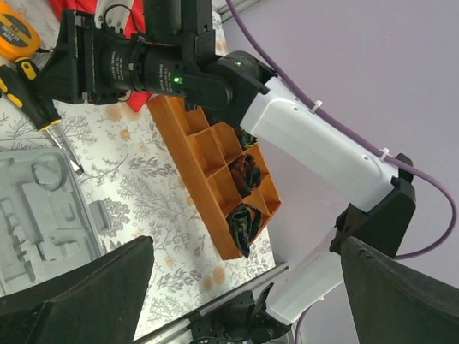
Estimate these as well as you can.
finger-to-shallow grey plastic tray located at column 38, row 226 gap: 352 millimetres
